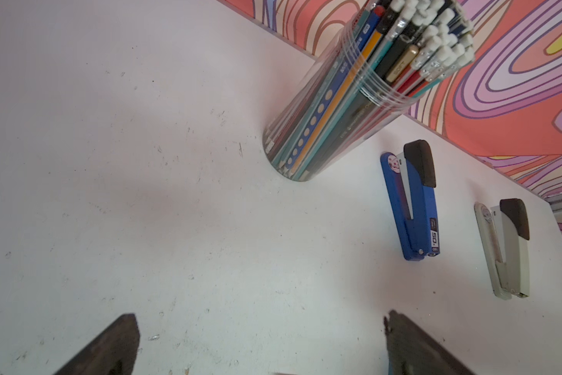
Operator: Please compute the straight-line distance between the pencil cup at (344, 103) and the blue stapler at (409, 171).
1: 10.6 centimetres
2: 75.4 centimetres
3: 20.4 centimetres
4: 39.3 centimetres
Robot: 3: 20.4 centimetres
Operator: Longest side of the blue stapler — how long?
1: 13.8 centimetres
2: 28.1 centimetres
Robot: 1: 13.8 centimetres
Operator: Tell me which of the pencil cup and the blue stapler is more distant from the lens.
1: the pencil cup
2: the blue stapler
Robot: 2: the blue stapler
